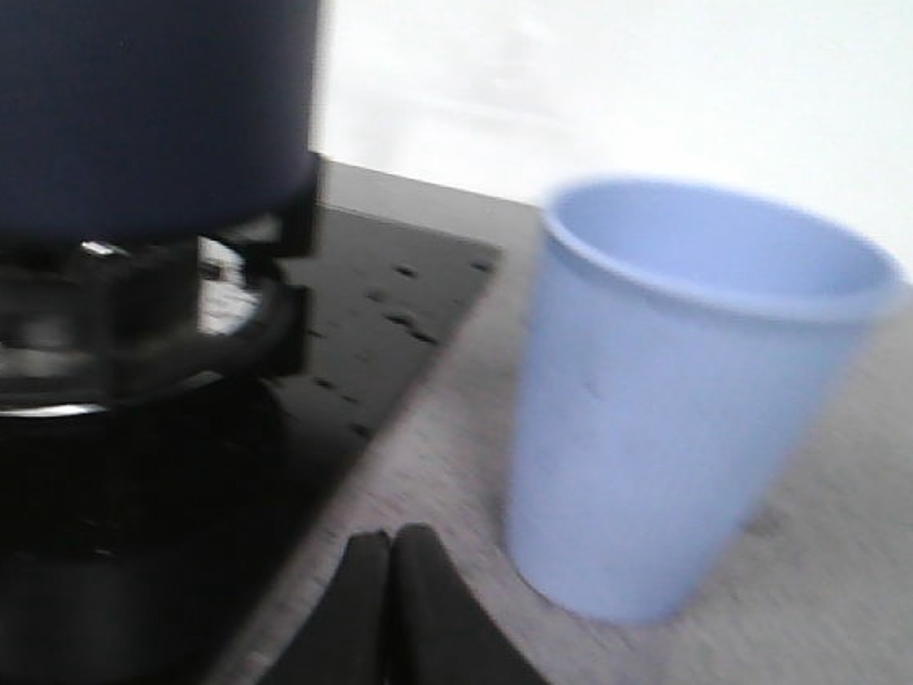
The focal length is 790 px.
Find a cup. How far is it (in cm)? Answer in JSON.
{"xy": [702, 314], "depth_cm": 15.4}
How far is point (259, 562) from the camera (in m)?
0.215
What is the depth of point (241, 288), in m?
0.338
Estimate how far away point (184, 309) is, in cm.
30.8
